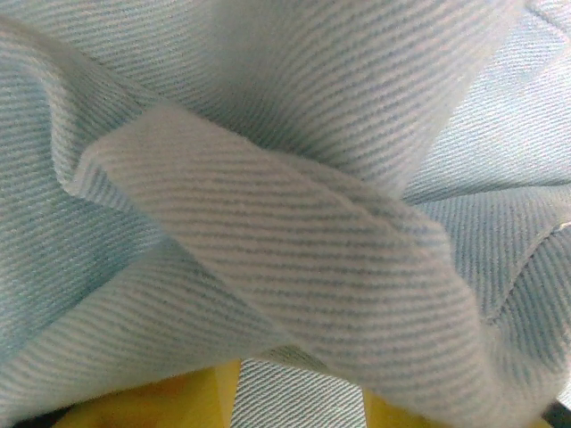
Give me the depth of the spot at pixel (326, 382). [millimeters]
106 mm
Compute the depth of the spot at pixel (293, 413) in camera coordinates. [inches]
4.1 in
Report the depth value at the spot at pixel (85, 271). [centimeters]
7.3 cm
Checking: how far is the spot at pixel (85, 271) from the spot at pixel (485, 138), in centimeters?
11.6 cm
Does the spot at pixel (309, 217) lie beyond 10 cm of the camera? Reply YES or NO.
NO
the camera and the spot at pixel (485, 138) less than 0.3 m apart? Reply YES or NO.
YES
